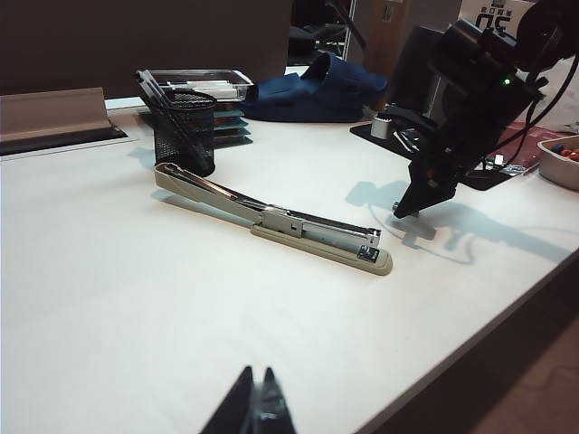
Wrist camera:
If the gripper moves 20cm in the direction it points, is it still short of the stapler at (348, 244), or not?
Yes
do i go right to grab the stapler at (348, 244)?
Yes
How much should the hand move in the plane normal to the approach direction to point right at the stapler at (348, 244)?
Right by 6.2cm, down by 16.2cm
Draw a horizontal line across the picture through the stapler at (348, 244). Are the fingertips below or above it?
Below
